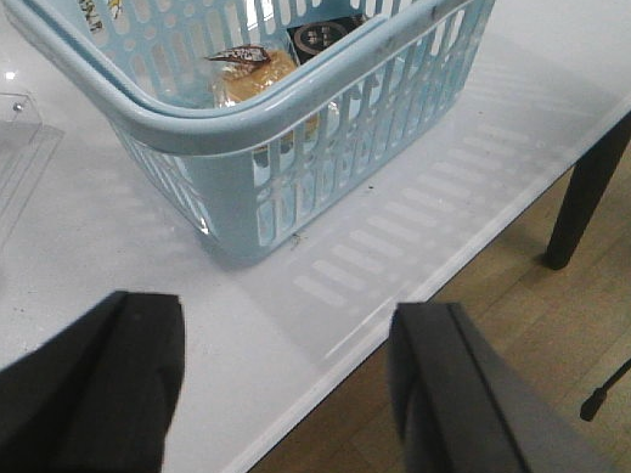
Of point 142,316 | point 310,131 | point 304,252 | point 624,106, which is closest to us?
point 142,316

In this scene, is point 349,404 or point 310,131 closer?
point 310,131

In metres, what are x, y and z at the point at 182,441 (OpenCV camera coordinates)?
(-0.083, 0.127, 0.378)

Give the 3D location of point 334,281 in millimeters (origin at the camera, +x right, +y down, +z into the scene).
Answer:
(14, 32, 435)

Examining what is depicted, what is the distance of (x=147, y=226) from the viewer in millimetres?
464

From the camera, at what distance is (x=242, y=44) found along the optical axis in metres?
0.528

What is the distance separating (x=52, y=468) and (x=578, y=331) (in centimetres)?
129.2

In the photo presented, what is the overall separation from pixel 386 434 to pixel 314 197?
0.831 metres

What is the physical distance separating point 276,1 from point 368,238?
0.235m

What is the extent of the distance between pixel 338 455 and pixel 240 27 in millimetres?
856

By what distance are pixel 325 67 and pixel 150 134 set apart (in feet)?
0.301

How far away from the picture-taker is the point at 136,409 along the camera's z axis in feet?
0.272

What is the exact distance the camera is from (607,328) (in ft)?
4.041

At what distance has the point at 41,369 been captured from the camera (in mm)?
84

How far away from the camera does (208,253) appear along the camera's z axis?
0.450 meters

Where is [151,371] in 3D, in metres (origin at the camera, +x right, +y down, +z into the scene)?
(-0.025, 0.020, 0.091)

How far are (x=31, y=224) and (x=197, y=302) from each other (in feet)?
0.514

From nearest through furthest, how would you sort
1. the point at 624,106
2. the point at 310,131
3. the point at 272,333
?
1. the point at 310,131
2. the point at 272,333
3. the point at 624,106

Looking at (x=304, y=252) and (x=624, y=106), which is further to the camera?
(x=624, y=106)

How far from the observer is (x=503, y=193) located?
0.472 m

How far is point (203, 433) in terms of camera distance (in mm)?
381

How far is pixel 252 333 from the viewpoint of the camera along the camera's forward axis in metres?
0.415

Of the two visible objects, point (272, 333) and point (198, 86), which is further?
point (198, 86)
